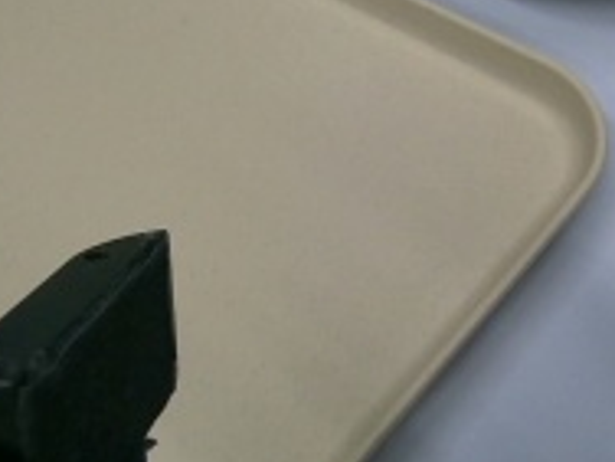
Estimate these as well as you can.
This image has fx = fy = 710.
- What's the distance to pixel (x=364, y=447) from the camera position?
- 16.1 centimeters
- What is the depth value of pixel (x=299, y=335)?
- 19.0 centimeters
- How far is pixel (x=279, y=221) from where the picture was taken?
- 21.1 centimeters
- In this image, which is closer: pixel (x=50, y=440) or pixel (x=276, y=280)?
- pixel (x=50, y=440)
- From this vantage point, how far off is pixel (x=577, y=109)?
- 20.4 centimeters
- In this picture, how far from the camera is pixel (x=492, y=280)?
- 18.7 centimeters
